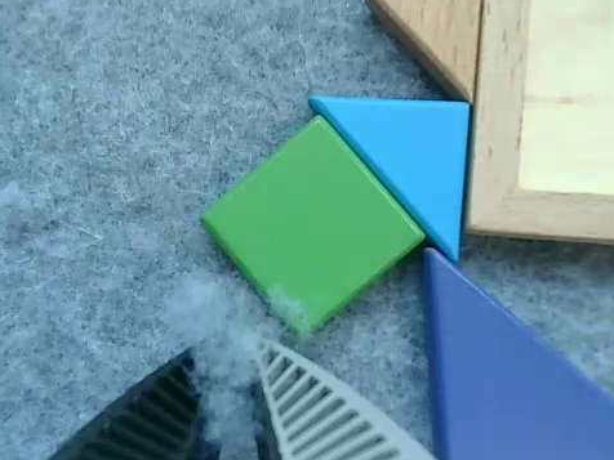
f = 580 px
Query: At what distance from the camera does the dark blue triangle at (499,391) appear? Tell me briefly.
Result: 11.7 centimetres or so.
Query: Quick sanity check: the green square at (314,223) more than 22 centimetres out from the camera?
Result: no
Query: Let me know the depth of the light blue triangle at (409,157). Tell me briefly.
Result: 12.3 centimetres from the camera.
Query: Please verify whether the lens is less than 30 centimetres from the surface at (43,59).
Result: yes
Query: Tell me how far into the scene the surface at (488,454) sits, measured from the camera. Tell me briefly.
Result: Approximately 11.5 centimetres.
